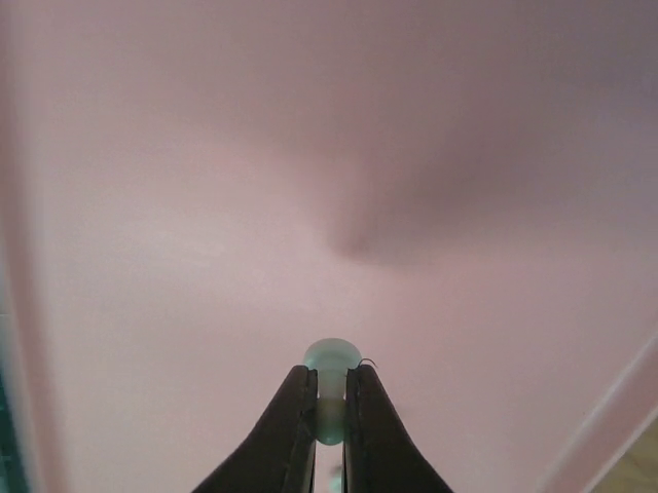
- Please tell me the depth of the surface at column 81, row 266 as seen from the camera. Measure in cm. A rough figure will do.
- The camera is 14 cm from the surface at column 81, row 266.
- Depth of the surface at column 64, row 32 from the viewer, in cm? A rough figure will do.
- I'd say 10 cm.
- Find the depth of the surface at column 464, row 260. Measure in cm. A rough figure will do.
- About 12 cm.
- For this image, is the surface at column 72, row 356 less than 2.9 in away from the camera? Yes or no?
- no
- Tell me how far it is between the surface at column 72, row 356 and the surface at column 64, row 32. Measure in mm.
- I'd say 116 mm.
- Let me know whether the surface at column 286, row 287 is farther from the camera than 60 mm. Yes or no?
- yes
